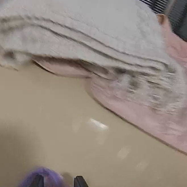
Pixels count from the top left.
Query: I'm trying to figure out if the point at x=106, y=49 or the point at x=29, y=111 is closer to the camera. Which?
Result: The point at x=29, y=111, by the look of it.
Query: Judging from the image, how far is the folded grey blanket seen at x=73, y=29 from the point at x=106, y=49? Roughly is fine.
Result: Around 2in, point to point.
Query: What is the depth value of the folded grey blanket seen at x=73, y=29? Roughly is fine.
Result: 12in, roughly.
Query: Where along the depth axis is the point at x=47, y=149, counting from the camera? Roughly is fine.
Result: It's 8in away.
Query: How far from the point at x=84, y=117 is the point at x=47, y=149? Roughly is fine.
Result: My estimate is 3in.
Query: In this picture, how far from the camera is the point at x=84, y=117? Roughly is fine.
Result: Somewhere near 10in.
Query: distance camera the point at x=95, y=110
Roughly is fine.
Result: Roughly 11in from the viewpoint.
